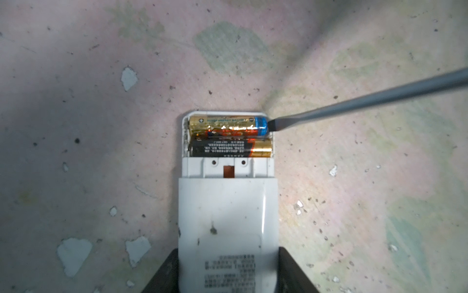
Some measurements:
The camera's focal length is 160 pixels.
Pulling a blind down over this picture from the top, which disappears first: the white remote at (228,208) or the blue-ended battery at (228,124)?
the blue-ended battery
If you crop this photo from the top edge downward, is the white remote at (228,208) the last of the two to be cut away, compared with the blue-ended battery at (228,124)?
yes
